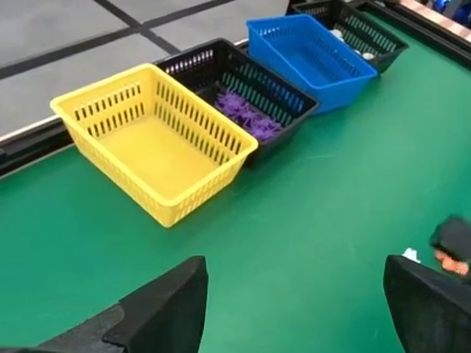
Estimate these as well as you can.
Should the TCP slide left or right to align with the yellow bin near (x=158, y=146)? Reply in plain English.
Measured against the claw, the yellow bin near (x=158, y=146) lies left.
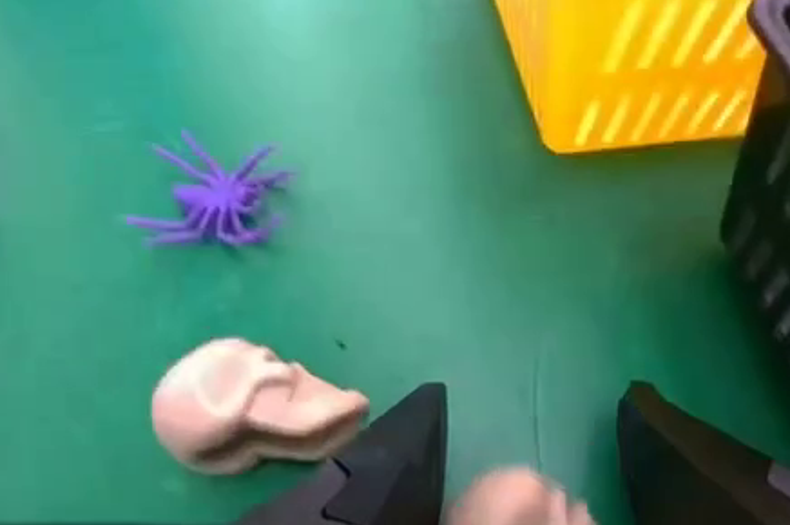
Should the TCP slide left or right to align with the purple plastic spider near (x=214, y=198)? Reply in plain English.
Measured against the claw, the purple plastic spider near (x=214, y=198) lies left.
